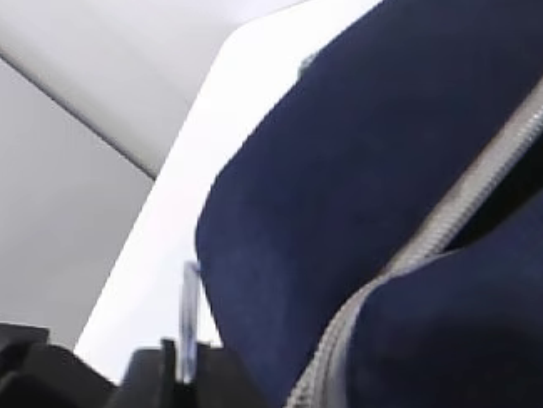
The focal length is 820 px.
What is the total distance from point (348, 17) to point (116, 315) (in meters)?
0.331

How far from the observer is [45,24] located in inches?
41.81

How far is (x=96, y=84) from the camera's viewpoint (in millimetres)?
1155

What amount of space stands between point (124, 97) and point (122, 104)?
19 mm

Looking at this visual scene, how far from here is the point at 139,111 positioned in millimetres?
1174

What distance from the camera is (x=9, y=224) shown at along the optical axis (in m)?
1.139

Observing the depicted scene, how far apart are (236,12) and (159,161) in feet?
1.458

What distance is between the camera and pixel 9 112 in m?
1.149

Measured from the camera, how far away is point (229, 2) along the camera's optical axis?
0.877 m

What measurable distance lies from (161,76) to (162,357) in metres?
0.980

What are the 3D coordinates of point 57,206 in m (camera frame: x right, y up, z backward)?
(-0.317, -0.003, -1.193)

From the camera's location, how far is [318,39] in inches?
29.49

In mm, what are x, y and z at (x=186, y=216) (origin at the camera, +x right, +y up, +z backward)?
(-74, -11, -711)

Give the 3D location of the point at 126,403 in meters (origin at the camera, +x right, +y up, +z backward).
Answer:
(-0.017, -0.024, -0.095)

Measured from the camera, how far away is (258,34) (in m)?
0.831

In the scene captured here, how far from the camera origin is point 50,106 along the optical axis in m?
1.197
